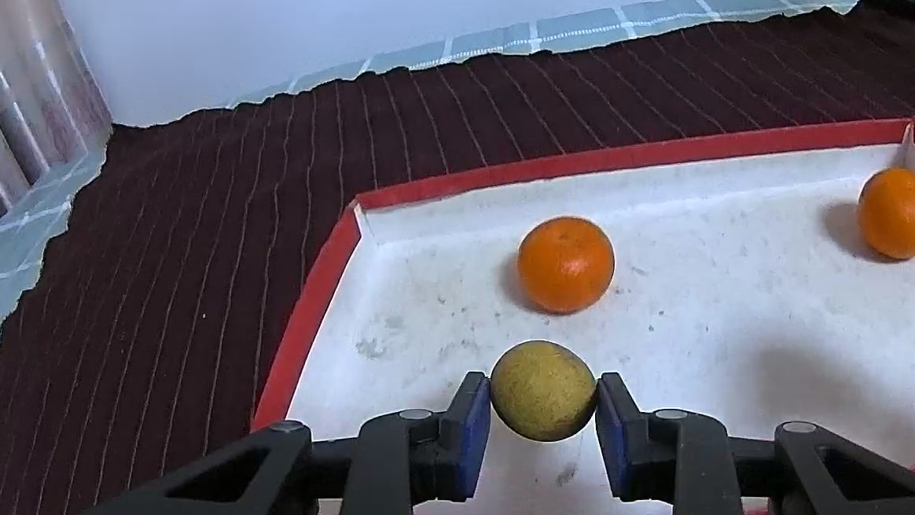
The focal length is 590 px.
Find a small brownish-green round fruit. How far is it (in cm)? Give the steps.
Location: (541, 384)
Edge pixels: (543, 341), (543, 441)
Apparent span = 441 - 341 = 100 px
True span ≈ 2.5 cm
Depth = focal length · true span / apparent span = 590 · 2.5 / 100 = 14.8 cm
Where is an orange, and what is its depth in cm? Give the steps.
Location: (567, 252)
Edge pixels: (517, 265), (614, 265)
Apparent span = 614 - 517 = 97 px
True span ≈ 4.2 cm
Depth = focal length · true span / apparent span = 590 · 4.2 / 97 = 25.5 cm
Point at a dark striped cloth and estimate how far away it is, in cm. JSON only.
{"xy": [135, 359], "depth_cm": 28.4}
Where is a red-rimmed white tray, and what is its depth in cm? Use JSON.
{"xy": [751, 310], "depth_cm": 24.1}
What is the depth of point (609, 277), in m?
0.254
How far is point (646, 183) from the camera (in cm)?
30.0
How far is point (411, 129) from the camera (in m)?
0.432
